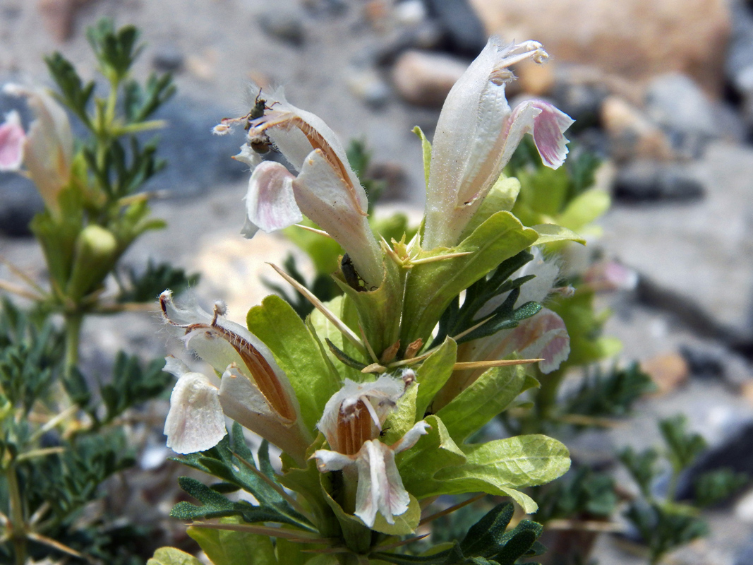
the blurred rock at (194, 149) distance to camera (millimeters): 350
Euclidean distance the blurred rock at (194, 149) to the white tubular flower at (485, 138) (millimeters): 240
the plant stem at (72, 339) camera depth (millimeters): 183
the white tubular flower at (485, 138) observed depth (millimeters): 123
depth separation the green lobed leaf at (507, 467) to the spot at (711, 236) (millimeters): 259
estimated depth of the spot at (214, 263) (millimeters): 316
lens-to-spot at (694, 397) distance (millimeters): 328
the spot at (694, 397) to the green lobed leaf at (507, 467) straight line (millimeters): 221
